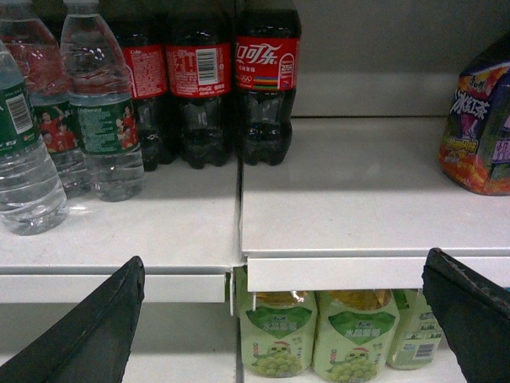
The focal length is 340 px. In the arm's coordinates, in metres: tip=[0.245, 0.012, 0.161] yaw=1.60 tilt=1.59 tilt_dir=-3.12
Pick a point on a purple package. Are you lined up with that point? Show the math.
Purple package: at (480, 121)
Where the gripper would land if lowered vertically: below the image
Gap right in the image: about 0.238 m
Gap up in the image: about 0.277 m
Image right, in the arm's axes = (cos(yaw), sin(yaw)) = (cos(1.60), sin(1.60)) = (-0.029, 1.000)
Image up, in the arm's axes = (-sin(yaw), cos(yaw)) = (-1.000, -0.029)
Move = gap right * image right + gap up * image up = 0.238 * (-0.029, 1.000) + 0.277 * (-1.000, -0.029) = (-0.284, 0.230) m
New position = tip + move = (0.245, 0.012) + (-0.284, 0.230) = (-0.039, 0.242) m
Distance to move = sqrt((-0.284)^2 + 0.230^2) = 0.365 m
Lined up (within 0.02 m)? 0.365 >= 0.02, so no
